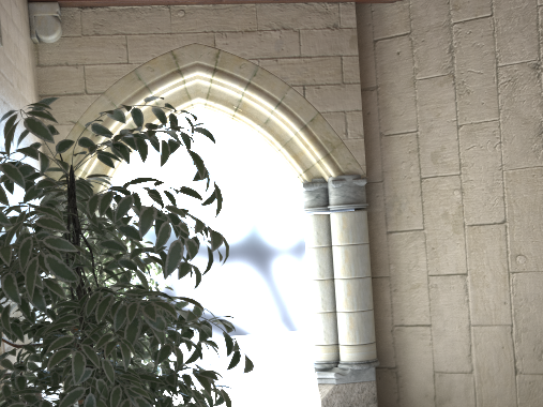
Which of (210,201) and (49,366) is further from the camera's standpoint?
(210,201)

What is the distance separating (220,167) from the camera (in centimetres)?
840

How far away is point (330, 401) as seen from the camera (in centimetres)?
647

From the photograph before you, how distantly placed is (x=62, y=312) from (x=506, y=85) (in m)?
4.68

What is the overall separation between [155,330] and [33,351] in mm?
270

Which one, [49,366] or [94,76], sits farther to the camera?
[94,76]

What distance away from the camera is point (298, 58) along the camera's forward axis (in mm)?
6617

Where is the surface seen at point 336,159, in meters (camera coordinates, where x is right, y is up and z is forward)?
(0.45, 0.30, 6.60)

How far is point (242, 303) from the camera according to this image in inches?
328

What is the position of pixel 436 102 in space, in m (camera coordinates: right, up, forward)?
(1.12, 0.69, 6.51)

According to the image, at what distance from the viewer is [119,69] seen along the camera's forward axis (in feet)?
21.3

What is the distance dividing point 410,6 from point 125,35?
1923 mm

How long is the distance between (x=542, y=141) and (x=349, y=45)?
4.95 ft

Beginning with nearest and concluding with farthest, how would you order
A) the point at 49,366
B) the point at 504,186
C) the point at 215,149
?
the point at 49,366
the point at 504,186
the point at 215,149

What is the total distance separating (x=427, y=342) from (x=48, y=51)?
3173 mm

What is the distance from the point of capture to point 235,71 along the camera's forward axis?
657 cm

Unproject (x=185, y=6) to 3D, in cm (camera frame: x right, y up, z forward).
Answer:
(-55, 129, 656)

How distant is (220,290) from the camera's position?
328 inches

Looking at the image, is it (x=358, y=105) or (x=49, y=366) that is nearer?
(x=49, y=366)

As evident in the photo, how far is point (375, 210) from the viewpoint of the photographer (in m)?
6.82

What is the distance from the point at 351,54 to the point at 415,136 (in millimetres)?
708

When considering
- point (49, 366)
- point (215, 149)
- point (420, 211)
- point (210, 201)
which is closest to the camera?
point (49, 366)

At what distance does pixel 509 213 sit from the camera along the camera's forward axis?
6.16 m
